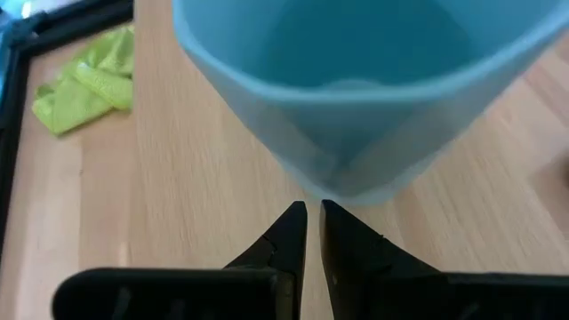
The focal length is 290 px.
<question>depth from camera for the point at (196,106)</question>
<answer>about 7.1 in</answer>
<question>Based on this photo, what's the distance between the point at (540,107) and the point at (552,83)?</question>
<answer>about 1.3 in</answer>
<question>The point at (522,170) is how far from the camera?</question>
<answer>about 10.5 in</answer>
